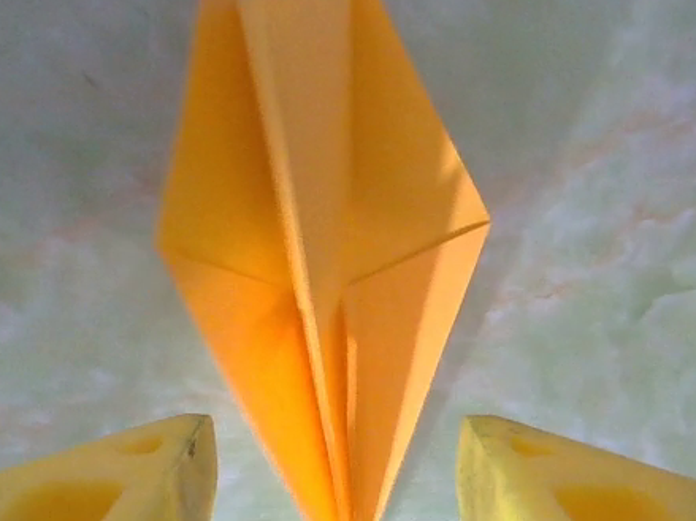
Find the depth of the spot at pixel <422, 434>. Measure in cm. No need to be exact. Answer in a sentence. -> The spot at pixel <422, 434> lies at roughly 22 cm from the camera.
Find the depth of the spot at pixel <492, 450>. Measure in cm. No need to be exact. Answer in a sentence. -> The spot at pixel <492, 450> lies at roughly 8 cm from the camera.
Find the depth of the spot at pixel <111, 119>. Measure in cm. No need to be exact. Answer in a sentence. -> The spot at pixel <111, 119> lies at roughly 21 cm from the camera.
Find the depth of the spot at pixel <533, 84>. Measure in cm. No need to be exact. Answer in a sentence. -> The spot at pixel <533, 84> lies at roughly 23 cm from the camera.
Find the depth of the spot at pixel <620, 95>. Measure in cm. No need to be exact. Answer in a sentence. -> The spot at pixel <620, 95> lies at roughly 23 cm from the camera.
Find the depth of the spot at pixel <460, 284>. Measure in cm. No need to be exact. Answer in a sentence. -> The spot at pixel <460, 284> lies at roughly 20 cm from the camera.
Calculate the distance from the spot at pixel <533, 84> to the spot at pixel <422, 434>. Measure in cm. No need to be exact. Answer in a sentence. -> The distance separating the spot at pixel <533, 84> and the spot at pixel <422, 434> is roughly 13 cm.
